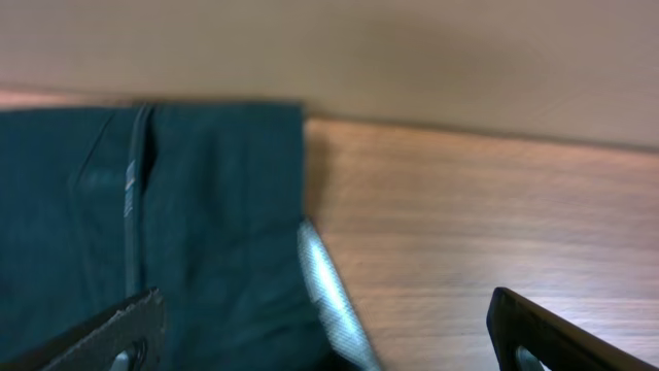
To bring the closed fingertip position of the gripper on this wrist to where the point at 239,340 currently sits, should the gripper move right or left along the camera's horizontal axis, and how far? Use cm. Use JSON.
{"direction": "left", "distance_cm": 5.6}

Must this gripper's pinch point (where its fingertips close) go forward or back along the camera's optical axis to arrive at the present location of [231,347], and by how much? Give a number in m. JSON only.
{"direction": "forward", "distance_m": 0.112}

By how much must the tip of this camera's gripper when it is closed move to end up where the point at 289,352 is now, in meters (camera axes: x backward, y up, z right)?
(-0.116, -0.072, -0.025)

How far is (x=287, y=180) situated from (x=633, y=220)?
30.4 cm

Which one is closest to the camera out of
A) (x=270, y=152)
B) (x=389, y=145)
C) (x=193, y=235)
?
(x=193, y=235)

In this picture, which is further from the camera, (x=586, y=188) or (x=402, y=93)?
(x=586, y=188)

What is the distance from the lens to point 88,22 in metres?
0.185

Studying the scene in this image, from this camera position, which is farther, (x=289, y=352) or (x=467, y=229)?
(x=467, y=229)

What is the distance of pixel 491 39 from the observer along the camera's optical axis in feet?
0.623

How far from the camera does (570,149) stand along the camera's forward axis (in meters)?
0.309

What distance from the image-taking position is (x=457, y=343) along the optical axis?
230 mm

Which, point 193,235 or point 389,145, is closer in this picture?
point 193,235

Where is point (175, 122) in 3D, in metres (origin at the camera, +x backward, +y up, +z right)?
(-0.254, 0.049, -0.118)

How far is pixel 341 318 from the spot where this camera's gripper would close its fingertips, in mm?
140

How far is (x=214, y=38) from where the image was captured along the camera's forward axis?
0.641 feet

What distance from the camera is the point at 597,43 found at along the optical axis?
0.191 metres

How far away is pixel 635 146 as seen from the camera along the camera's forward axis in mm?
319

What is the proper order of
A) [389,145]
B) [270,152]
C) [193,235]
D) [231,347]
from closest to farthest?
[231,347] < [193,235] < [270,152] < [389,145]

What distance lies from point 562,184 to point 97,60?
14.77 inches

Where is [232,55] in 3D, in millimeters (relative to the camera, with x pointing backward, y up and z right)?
(-209, 82, -61)

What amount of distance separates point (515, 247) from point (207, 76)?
0.265 metres

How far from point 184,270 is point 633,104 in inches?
13.67

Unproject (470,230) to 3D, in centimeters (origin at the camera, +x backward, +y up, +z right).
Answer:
(-26.3, -3.4, 11.1)

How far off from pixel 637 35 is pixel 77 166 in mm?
360

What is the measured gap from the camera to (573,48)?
196 mm

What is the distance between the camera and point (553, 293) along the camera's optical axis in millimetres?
254

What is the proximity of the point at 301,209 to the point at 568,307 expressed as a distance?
217mm
